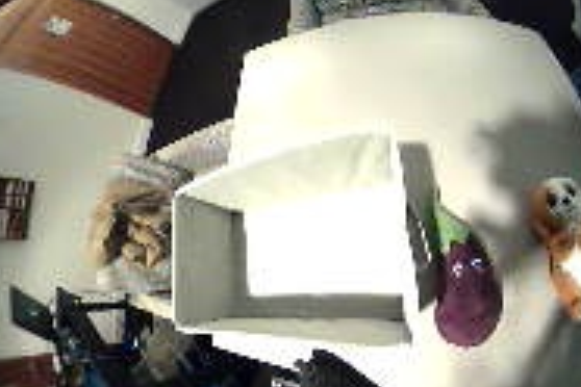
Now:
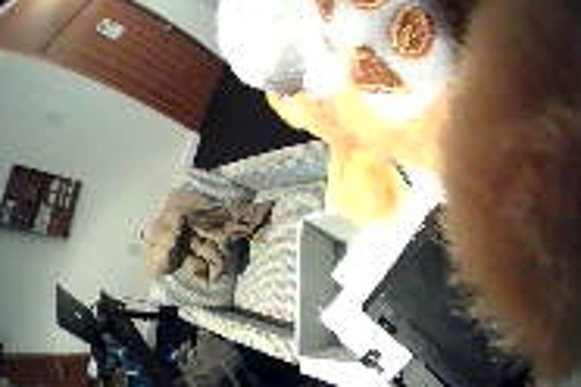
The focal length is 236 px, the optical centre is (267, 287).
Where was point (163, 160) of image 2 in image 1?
[114, 151]
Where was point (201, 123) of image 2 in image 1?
[152, 107]
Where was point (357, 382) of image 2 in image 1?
[266, 353]
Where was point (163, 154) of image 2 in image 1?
[114, 144]
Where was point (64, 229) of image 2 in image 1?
[21, 232]
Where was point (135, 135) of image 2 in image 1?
[85, 128]
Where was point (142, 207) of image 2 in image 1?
[96, 199]
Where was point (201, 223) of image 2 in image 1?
[135, 209]
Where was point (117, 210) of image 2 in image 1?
[71, 205]
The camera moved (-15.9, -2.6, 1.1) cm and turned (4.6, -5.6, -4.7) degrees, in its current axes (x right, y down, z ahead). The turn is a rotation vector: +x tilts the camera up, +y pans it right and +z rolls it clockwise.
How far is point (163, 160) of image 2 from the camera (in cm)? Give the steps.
Same point in image 1: (114, 151)
Lens distortion: too large to triangulate
Depth ~ 228.1 cm
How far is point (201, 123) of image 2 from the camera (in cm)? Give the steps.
Same point in image 1: (152, 107)
Lens distortion: too large to triangulate
Depth ~ 249.5 cm
